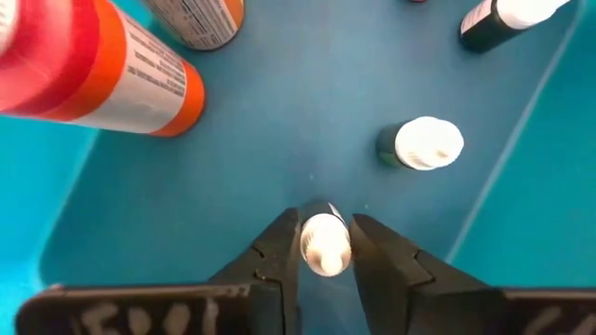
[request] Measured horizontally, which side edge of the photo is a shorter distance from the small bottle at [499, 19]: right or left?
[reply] right
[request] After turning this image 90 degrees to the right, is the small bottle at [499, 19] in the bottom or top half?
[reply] bottom
